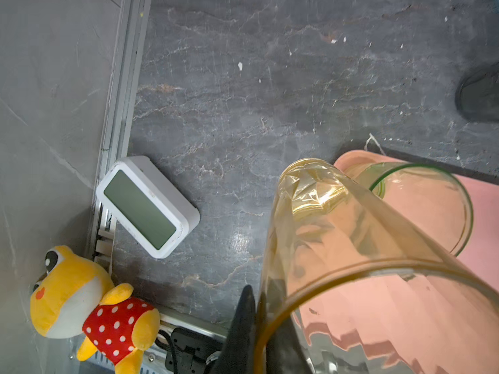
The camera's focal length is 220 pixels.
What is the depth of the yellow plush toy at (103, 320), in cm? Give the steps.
True size ≈ 18.6 cm
Edges: (37, 282), (149, 347)
Apparent size = √((149 − 37)² + (347 − 282)²) = 129 px
Distance from the camera = focal length × true size / apparent size = 220 × 18.6 / 129 = 31.7 cm
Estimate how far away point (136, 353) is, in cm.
33.0
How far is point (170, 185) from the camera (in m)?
0.338
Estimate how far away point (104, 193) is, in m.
0.314
